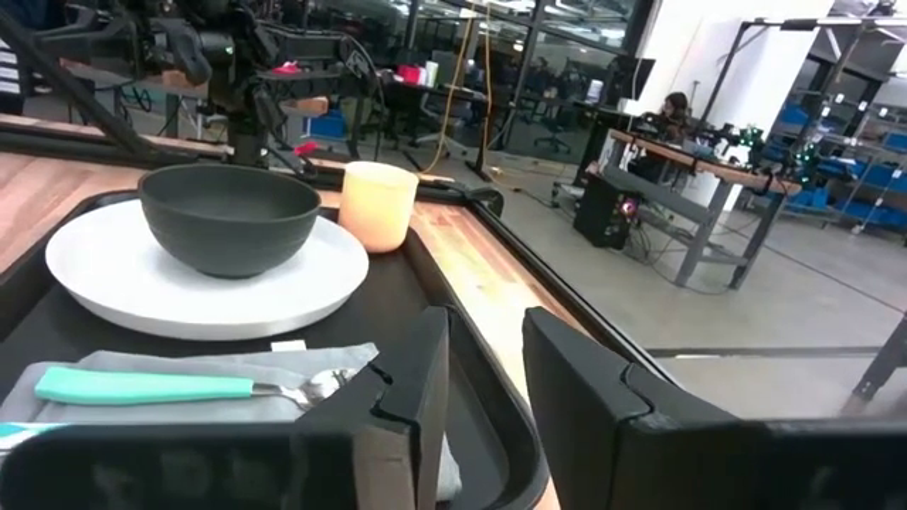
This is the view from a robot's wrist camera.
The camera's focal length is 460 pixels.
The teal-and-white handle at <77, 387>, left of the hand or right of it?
That's left.
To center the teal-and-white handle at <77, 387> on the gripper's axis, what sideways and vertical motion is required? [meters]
Go 0.225m left and 0.106m down.
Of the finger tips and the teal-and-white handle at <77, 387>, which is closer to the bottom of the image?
The teal-and-white handle at <77, 387> is nearer the bottom of the image than the finger tips.
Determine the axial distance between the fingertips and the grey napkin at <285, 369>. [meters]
The grey napkin at <285, 369>: 0.178m.
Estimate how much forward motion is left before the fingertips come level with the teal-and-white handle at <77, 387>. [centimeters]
About 12.1cm, forward only.
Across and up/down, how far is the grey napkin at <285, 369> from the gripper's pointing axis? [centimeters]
Move the gripper 12.8cm left and 13.2cm down.
